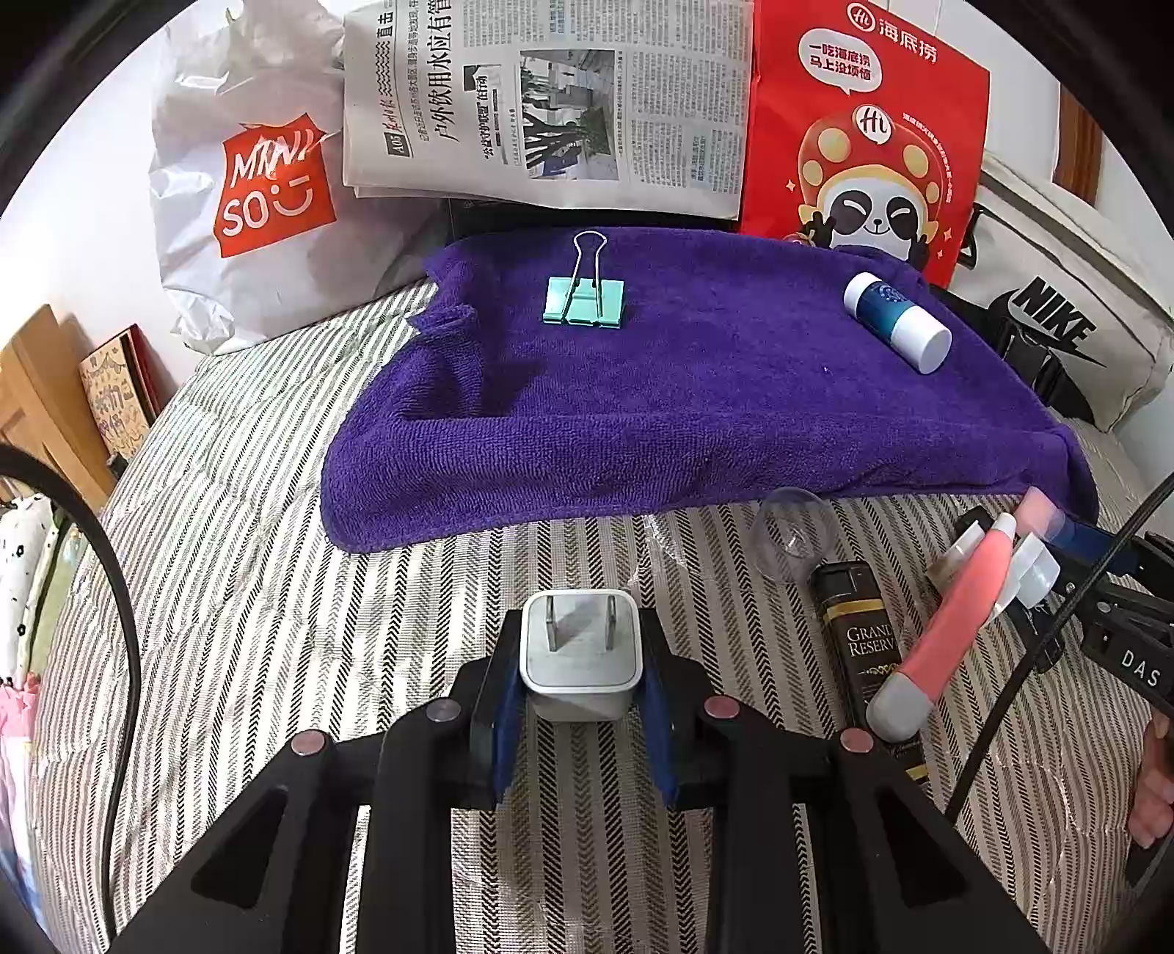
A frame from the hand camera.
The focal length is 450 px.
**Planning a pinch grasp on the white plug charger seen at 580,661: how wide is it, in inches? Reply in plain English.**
The estimated width of the white plug charger seen at 580,661 is 1.0in.

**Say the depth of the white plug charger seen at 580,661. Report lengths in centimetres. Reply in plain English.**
Looking through the camera, the white plug charger seen at 580,661 is about 9.3cm away.

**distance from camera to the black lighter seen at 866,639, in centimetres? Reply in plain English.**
The depth of the black lighter seen at 866,639 is 11.0cm.

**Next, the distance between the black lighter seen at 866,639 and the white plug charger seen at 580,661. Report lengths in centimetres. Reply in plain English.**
Going straight from the black lighter seen at 866,639 to the white plug charger seen at 580,661 covers 8.7cm.

